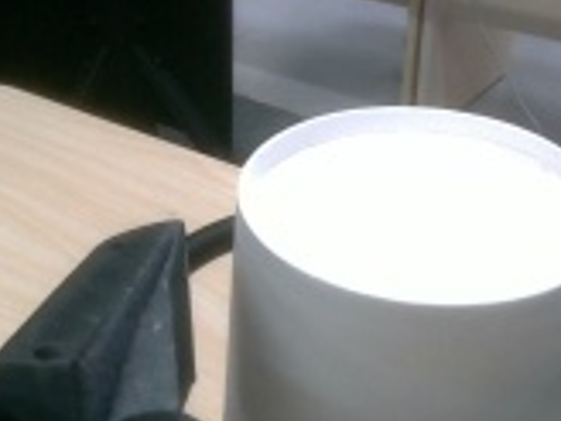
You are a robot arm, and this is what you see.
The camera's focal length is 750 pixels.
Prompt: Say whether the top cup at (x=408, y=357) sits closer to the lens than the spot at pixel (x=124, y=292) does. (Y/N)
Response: N

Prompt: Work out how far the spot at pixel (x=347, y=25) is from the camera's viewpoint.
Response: 243.6 centimetres

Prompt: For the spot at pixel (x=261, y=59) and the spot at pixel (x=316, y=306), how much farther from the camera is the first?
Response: 209.3 centimetres

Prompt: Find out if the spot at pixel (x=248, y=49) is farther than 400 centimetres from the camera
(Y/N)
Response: N

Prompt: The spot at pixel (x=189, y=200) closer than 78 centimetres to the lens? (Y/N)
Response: Y

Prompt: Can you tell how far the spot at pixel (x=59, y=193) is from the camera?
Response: 39.9 centimetres

